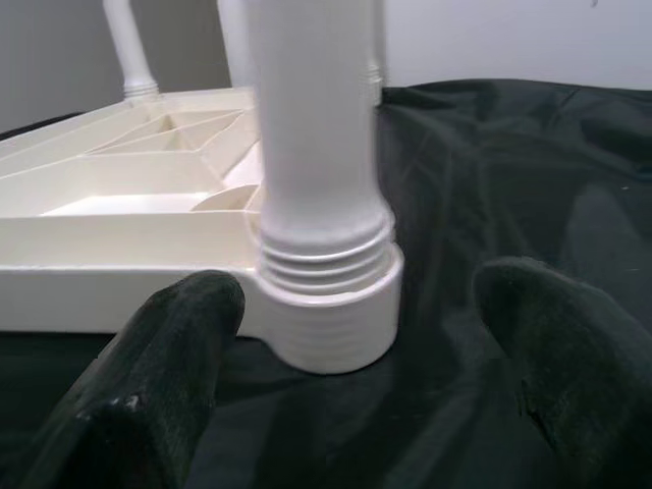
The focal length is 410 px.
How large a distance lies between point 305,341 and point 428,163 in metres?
0.213

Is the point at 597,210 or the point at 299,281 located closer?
the point at 299,281

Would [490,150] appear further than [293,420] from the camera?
Yes

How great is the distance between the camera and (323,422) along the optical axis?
0.123m

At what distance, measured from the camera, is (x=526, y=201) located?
0.234 metres

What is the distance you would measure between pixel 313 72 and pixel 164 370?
0.253 feet

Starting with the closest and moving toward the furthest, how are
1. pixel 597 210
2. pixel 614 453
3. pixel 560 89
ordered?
pixel 614 453, pixel 597 210, pixel 560 89

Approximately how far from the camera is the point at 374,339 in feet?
0.450

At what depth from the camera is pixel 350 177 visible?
0.119 metres

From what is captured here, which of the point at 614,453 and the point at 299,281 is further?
the point at 299,281

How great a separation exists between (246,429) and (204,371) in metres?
0.058

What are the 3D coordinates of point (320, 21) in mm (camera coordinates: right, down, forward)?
(-2, -52, 99)

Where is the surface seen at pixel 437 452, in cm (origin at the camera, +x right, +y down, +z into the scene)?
(2.9, 5.7, 11.0)

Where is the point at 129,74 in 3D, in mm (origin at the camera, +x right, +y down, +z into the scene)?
(-251, -208, 525)

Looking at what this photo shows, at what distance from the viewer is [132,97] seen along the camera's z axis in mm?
531

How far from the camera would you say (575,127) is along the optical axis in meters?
0.353

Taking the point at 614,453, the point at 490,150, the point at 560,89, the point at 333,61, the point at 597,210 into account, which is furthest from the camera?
the point at 560,89

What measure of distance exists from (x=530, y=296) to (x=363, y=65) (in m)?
0.072

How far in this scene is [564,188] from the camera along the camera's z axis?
245 millimetres

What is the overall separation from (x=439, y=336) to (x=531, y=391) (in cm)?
6.8

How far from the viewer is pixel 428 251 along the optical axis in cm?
19.9

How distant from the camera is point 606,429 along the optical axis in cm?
6.1
